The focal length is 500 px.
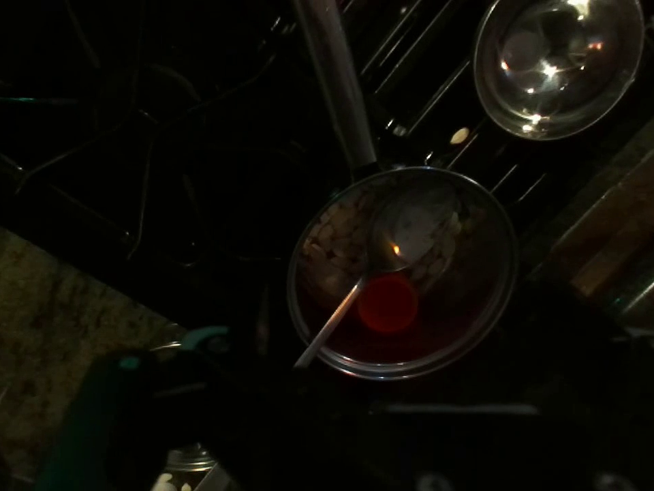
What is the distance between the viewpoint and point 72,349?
1.738 ft

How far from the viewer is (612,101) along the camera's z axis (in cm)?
37.9

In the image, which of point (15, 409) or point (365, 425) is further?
point (15, 409)

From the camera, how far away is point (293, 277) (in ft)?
1.20

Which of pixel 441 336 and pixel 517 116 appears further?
pixel 441 336

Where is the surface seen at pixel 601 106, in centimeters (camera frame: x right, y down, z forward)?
(20.4, -10.4, 38.2)

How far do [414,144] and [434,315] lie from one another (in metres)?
0.16

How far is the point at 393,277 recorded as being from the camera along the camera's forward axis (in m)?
0.45

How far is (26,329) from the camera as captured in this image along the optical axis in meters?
0.51

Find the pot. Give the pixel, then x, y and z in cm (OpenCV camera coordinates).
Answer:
(502, 297), at (14.2, 4.2, 41.1)

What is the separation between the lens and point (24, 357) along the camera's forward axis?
0.52 meters

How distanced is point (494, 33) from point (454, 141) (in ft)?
0.37

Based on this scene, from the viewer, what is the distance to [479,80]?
38.5cm

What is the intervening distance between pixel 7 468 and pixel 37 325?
205 mm

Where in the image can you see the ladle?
[329, 326]

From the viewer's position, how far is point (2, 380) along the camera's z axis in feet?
1.74

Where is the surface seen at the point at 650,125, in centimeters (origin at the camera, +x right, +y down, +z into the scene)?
(32.2, -12.0, 51.4)

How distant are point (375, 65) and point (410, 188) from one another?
0.12 meters

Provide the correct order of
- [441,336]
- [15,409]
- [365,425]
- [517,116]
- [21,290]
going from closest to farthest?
[365,425], [517,116], [441,336], [21,290], [15,409]
